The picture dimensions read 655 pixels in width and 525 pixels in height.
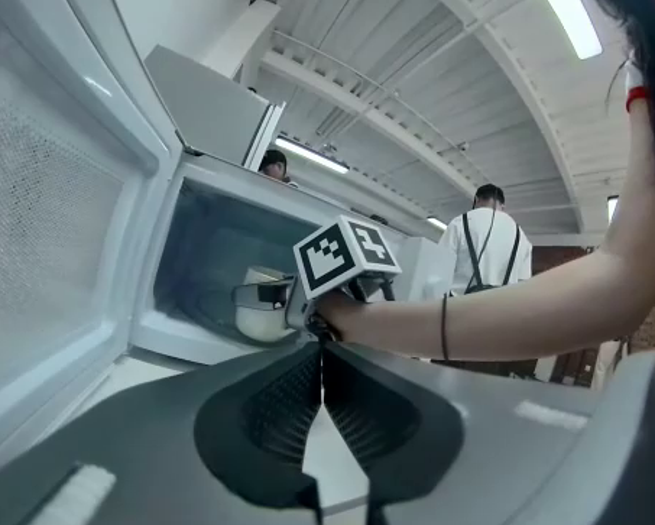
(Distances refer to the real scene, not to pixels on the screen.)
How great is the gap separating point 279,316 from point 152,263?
0.165m

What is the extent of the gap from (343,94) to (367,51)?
548mm

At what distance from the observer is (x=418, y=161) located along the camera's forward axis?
2662 millimetres

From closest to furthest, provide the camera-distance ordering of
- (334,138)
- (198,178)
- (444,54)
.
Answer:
(198,178), (444,54), (334,138)

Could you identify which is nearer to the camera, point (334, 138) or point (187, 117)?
point (187, 117)

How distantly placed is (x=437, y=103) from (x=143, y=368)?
8.499 ft

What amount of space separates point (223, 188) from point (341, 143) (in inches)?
122.29

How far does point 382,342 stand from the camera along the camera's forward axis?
21.7 cm

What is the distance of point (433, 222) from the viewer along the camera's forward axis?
11.716 ft

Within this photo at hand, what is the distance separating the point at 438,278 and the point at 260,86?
9.544ft

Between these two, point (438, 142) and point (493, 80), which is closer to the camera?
point (493, 80)

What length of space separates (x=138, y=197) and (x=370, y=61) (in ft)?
7.455

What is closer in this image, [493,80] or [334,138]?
[493,80]

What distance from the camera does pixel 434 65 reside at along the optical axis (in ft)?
4.247

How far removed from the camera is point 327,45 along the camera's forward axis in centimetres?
141.6

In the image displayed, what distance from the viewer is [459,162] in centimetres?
243.0

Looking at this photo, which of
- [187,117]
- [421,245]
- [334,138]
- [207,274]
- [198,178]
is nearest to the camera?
[198,178]

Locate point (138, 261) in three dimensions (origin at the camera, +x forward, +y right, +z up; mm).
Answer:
(171, -180, -2)

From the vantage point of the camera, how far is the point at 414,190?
11.383ft

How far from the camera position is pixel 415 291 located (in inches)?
11.73

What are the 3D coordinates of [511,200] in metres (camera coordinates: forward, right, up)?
(2.684, 2.846, 0.905)

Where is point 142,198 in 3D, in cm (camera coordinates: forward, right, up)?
(14.9, -15.8, 5.1)

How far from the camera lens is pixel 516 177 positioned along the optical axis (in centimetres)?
217.8
